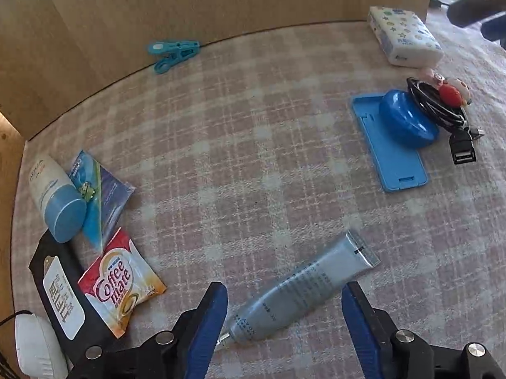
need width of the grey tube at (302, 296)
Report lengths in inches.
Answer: Roughly 0.9in.
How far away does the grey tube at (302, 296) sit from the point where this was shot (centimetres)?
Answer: Roughly 13.2cm from the viewpoint.
